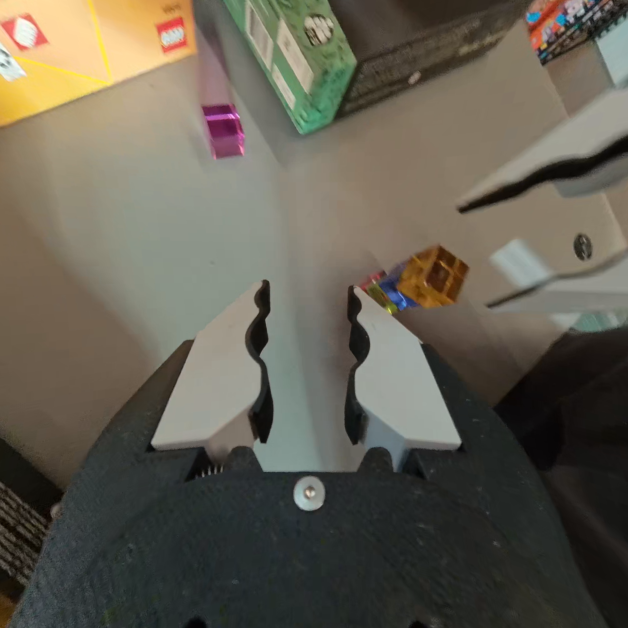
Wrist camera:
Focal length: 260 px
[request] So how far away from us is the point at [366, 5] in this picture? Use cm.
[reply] 18.2 cm
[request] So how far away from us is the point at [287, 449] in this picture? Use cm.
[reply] 21.1 cm
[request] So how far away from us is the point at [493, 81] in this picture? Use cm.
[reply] 29.7 cm
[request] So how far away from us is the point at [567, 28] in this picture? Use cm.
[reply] 101.8 cm
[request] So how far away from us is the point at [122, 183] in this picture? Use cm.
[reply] 18.7 cm
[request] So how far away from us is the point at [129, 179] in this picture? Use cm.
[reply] 18.9 cm
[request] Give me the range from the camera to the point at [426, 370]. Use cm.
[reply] 8.2 cm
